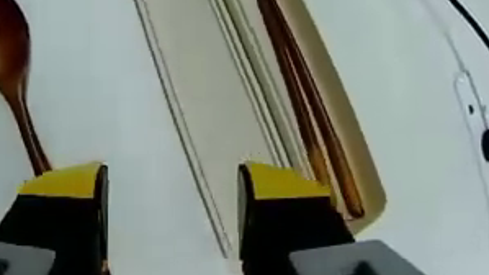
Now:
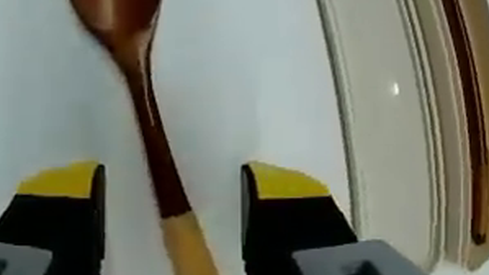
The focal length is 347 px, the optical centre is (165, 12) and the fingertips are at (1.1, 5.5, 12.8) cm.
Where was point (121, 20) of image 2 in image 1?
[4, 68]
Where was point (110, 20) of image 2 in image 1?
out of view
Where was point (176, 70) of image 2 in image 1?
[45, 100]
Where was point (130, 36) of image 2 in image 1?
[10, 79]
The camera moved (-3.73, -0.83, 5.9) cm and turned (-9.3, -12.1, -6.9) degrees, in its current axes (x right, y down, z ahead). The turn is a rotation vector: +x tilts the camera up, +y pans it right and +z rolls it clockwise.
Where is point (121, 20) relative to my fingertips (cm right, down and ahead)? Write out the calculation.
Same point in image 1: (4, 68)
Lens distortion: too large to triangulate
Estimated depth ≈ 13.5 cm
Right of the camera = (x − centre x) × depth ÷ focal length = (121 − 165) × 13.5 ÷ 347 = -1.7 cm
Down from the camera = (y − centre y) × depth ÷ focal length = (20 − 12) × 13.5 ÷ 347 = 0.3 cm
From the fingertips = (right, down, depth) − fingertips = (-1.7, 0.3, 13.5) − (1.1, 5.5, 12.8) = (-2.8, -5.2, 0.7) cm
Between the fingers? no
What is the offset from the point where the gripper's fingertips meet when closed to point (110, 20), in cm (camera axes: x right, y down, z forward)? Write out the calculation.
Same point in image 1: out of view, so can't triangulate
Estimated depth ≈ 13.4 cm
Right of the camera = (x − centre x) × depth ÷ focal length = (110 − 165) × 13.4 ÷ 347 = -2.1 cm
Down from the camera = (y − centre y) × depth ÷ focal length = (20 − 12) × 13.4 ÷ 347 = 0.3 cm
From the fingertips = (right, down, depth) − fingertips = (-2.1, 0.3, 13.4) − (1.1, 5.5, 12.8) = (-3.2, -5.2, 0.6) cm
Between the fingers? no
